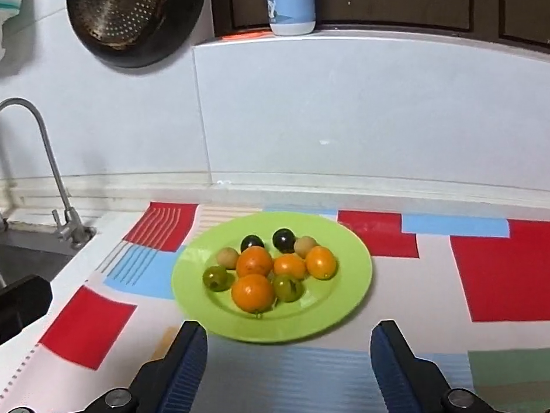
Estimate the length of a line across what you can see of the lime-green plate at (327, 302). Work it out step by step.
True size: about 21.5 cm
Edge pixels: (172, 277), (371, 277)
Size in the image = 371 - 172 = 199 px
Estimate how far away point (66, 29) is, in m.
0.417
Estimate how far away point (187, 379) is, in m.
0.093
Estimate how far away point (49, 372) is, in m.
0.283
